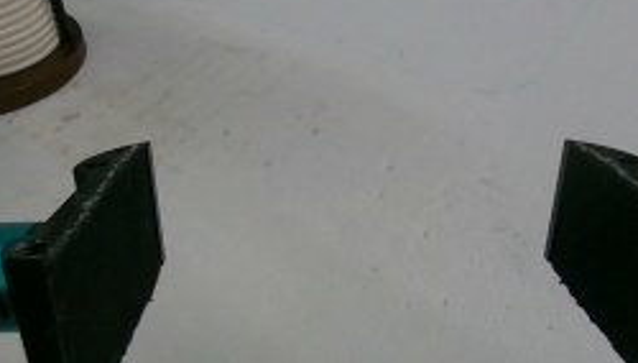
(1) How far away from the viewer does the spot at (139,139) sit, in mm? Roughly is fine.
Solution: about 274 mm
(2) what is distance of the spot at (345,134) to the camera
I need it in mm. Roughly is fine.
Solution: about 275 mm
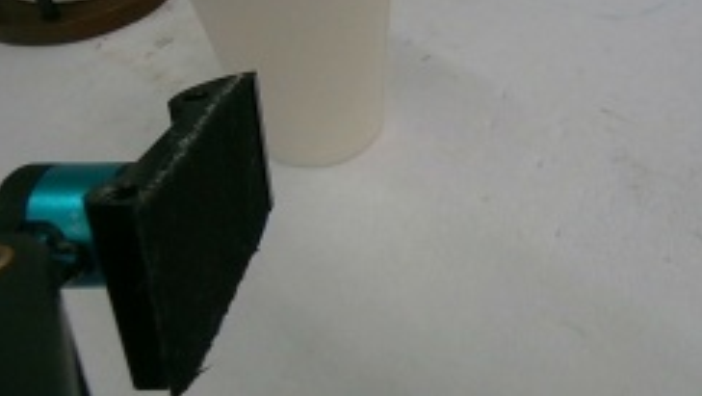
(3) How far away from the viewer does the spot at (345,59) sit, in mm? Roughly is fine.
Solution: about 207 mm
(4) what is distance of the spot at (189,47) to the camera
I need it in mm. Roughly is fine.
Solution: about 308 mm
